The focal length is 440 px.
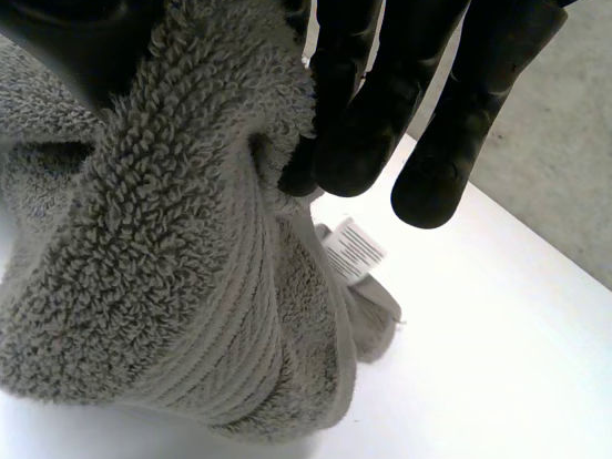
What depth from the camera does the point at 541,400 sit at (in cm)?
36.7

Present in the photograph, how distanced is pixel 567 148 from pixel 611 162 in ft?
0.177

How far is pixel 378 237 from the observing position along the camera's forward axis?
1.448 feet

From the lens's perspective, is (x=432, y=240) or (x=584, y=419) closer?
(x=584, y=419)

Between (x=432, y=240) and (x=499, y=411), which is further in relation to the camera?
(x=432, y=240)

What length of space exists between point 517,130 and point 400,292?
0.375m

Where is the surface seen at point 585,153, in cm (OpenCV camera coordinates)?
(37.1, -10.1, 58.9)

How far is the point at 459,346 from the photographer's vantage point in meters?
0.369

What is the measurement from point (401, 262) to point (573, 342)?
0.696ft

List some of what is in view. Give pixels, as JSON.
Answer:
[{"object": "small white label", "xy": [349, 246]}]

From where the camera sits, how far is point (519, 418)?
1.110 feet

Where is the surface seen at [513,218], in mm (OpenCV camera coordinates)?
(304, -15, 649)

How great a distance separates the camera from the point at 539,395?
372 mm

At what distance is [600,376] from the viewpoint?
1.449 ft

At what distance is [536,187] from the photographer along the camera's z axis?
0.633m

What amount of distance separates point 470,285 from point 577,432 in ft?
0.500

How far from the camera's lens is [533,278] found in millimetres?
536

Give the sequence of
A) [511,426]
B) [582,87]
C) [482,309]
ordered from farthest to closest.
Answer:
[582,87] > [482,309] > [511,426]
